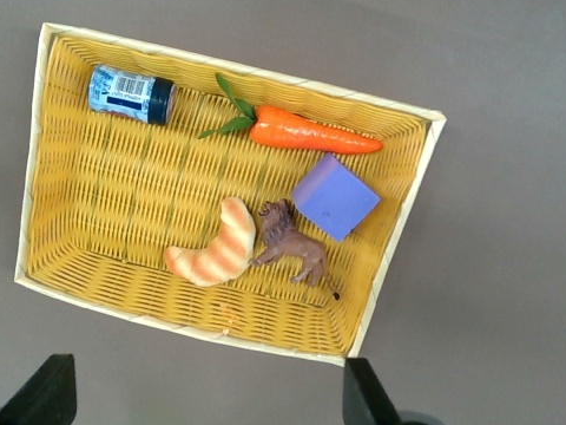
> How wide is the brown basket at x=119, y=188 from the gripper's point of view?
37.4 cm
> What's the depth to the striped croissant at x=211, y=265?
50.8 cm
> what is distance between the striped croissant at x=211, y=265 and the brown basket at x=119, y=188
13.8 cm
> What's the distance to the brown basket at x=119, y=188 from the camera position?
52.3 cm
